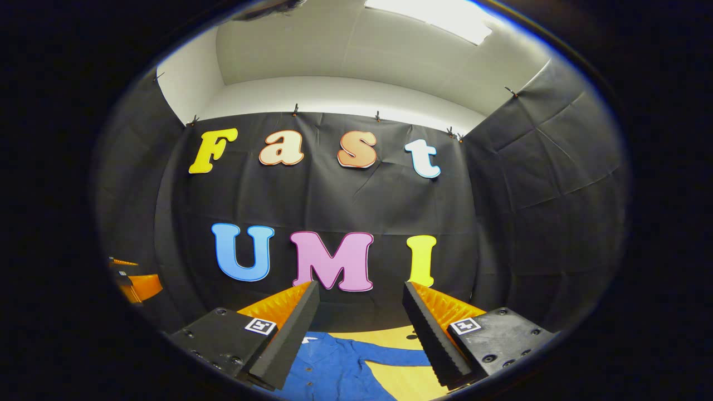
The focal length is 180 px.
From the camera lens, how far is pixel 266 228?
696mm

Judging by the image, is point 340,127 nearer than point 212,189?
No

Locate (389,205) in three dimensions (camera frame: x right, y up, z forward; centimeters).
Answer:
(14.7, -0.4, 81.6)

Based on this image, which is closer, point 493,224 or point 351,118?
point 493,224

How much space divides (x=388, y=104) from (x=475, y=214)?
5.143 feet

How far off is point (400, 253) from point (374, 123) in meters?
0.847

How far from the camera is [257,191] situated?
726mm

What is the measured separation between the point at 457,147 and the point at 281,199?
3.878 feet

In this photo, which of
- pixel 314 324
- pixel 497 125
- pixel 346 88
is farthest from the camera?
pixel 346 88

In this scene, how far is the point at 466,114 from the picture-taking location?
195.8 cm

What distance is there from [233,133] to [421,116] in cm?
185.0

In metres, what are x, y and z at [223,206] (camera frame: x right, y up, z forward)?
(-0.637, -0.007, 0.667)

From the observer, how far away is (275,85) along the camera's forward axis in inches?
55.25

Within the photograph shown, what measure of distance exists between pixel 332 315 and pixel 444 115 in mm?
2525

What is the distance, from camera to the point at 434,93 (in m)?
1.899

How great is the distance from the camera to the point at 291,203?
750 millimetres

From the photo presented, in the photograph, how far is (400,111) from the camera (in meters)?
1.665

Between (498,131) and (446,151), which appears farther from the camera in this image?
(446,151)

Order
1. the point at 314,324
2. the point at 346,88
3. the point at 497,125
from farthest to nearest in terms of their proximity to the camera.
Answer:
1. the point at 346,88
2. the point at 497,125
3. the point at 314,324

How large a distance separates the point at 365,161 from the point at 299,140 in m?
0.376

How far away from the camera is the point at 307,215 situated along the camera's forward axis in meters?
0.742

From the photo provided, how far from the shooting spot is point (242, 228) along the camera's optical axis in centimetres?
66.9

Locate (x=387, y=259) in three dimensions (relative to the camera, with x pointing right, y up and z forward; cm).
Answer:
(12.8, -26.8, 73.6)
